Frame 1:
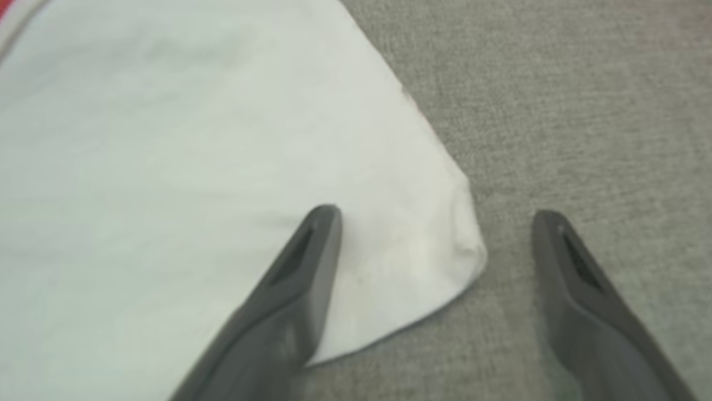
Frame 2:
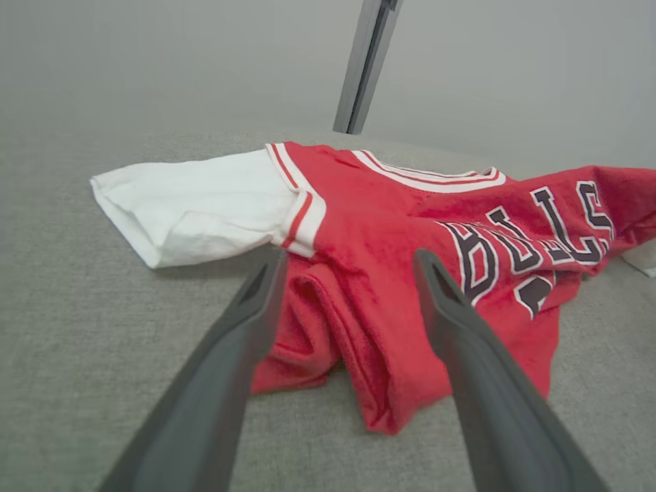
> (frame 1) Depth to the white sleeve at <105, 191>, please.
110 millimetres
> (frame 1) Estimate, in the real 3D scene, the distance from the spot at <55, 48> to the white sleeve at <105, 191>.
34 millimetres
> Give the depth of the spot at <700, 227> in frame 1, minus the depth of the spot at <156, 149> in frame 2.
-165 millimetres
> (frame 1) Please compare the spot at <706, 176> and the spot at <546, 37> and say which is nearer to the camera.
The spot at <706, 176>
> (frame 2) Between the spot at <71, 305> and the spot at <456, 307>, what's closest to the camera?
The spot at <456, 307>
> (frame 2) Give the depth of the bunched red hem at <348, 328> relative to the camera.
137 millimetres
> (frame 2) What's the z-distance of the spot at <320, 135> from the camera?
336 millimetres
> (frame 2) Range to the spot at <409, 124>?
681 millimetres
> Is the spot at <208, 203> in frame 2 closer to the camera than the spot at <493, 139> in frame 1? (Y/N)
N
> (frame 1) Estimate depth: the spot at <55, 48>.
115 millimetres
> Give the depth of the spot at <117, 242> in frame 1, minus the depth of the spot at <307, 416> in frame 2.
-34 millimetres
